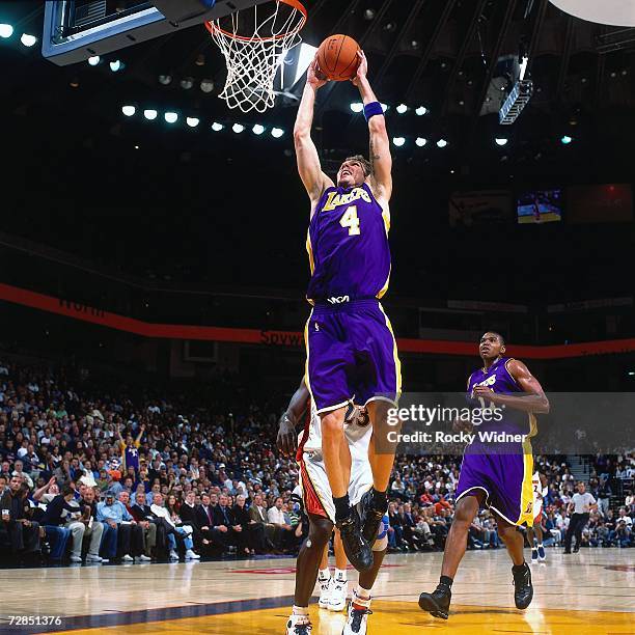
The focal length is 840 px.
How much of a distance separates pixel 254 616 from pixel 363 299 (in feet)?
7.96

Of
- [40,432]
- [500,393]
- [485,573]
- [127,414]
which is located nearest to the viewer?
[500,393]

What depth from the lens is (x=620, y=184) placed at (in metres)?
31.5

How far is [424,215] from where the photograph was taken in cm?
3300

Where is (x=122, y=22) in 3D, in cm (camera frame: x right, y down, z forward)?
(-155, -235, 668)

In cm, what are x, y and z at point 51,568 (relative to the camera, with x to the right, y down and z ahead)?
(-336, 317, 1060)

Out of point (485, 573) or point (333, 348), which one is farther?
point (485, 573)

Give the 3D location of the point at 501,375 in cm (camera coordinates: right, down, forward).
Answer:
(147, 46, 672)

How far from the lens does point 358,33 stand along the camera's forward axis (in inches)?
736

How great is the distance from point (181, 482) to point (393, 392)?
1171 cm

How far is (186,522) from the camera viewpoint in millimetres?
13961

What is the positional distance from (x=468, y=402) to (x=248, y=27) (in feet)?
29.1

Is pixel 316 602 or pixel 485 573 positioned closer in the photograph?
pixel 316 602

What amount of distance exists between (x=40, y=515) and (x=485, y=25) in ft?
46.4

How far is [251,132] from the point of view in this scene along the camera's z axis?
73.3ft

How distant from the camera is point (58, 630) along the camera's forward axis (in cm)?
451

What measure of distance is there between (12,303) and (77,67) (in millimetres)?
9896

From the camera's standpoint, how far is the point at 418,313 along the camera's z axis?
3588 cm

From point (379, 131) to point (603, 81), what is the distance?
1830 cm

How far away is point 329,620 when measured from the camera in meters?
5.43

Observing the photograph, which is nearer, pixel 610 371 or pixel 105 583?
pixel 105 583

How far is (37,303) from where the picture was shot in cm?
2525

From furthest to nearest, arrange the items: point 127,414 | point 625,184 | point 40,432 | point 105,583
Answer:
point 625,184, point 127,414, point 40,432, point 105,583
